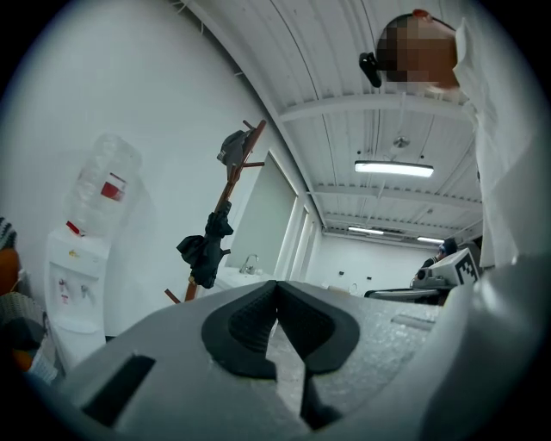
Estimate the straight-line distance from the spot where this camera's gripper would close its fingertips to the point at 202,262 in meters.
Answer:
0.329

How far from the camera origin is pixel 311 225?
3749 millimetres

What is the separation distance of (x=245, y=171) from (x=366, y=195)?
2420 mm

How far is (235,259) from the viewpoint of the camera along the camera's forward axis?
1.518 meters

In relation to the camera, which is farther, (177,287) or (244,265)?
(244,265)

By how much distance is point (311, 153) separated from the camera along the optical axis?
6.944 ft

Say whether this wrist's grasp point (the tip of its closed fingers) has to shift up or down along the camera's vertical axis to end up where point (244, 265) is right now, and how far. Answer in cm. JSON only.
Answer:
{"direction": "down", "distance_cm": 48.3}

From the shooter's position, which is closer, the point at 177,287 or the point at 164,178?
the point at 164,178

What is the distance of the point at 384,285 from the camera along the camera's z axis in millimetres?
3402

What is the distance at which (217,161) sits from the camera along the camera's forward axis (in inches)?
41.83

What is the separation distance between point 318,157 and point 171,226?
2335 mm

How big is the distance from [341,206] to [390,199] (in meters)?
1.357

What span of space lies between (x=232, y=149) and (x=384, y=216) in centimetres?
422.1

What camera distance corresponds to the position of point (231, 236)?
4.267 ft

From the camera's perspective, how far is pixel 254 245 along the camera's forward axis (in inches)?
71.78

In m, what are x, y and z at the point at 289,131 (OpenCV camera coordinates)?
(0.195, -1.298, 1.708)

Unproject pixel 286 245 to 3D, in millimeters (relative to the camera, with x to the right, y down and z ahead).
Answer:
(202, 554, 2649)

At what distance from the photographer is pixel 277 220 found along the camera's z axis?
2.343m

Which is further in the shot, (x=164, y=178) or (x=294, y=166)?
(x=294, y=166)

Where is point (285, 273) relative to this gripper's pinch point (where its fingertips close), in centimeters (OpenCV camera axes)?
(17.3, 105.1, 241.4)

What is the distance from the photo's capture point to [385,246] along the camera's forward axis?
3753 millimetres

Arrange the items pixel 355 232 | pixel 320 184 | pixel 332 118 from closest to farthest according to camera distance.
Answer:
pixel 332 118 → pixel 320 184 → pixel 355 232

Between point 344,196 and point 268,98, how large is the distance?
2644 millimetres

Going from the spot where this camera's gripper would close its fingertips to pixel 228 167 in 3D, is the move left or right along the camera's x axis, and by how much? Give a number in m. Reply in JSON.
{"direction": "left", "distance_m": 0.196}

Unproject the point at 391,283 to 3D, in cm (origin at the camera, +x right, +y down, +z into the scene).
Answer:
(391.0, 220.8, 331.4)

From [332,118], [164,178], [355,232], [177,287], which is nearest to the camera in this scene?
[164,178]

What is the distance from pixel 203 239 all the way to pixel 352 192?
2.907 m
